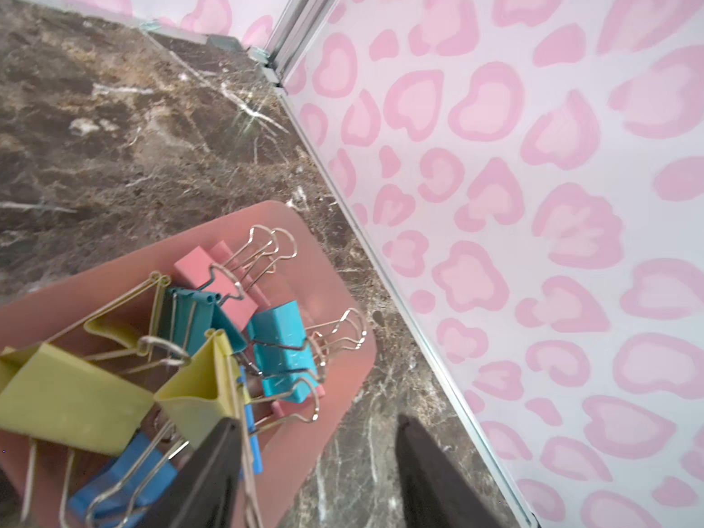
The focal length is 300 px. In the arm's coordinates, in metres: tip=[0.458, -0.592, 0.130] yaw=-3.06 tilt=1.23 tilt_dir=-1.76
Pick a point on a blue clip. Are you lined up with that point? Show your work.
Blue clip: at (291, 352)
Spot straight below the gripper: (201, 466)
Gap right in the picture: about 0.023 m
Gap up in the picture: about 0.050 m
Picture right, in the arm's axes = (cos(yaw), sin(yaw)) = (cos(-3.06), sin(-3.06)) = (-0.997, -0.082)
Picture up, in the arm's axes = (-sin(yaw), cos(yaw)) = (0.082, -0.997)
Move = gap right * picture right + gap up * picture up = 0.023 * (-0.997, -0.082) + 0.050 * (0.082, -0.997) = (-0.019, -0.052) m
Target = tip + move = (0.458, -0.592) + (-0.019, -0.052) = (0.439, -0.644) m
Distance to move = sqrt((-0.019)^2 + (-0.052)^2) = 0.055 m
Lined up (within 0.02 m)? 0.055 >= 0.02, so no
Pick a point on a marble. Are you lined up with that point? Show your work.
Marble: at (77, 141)
Spot straight below the gripper: (201, 466)
Gap right in the picture: about -0.122 m
Gap up in the picture: about 0.153 m
Picture right, in the arm's axes = (cos(yaw), sin(yaw)) = (cos(-3.06), sin(-3.06)) = (-0.997, -0.082)
Picture up, in the arm's axes = (-sin(yaw), cos(yaw)) = (0.082, -0.997)
Move = gap right * picture right + gap up * picture up = -0.122 * (-0.997, -0.082) + 0.153 * (0.082, -0.997) = (0.134, -0.143) m
Target = tip + move = (0.458, -0.592) + (0.134, -0.143) = (0.592, -0.735) m
Distance to move = sqrt(0.134^2 + (-0.143)^2) = 0.196 m
Lined up (within 0.02 m)? 0.196 >= 0.02, so no
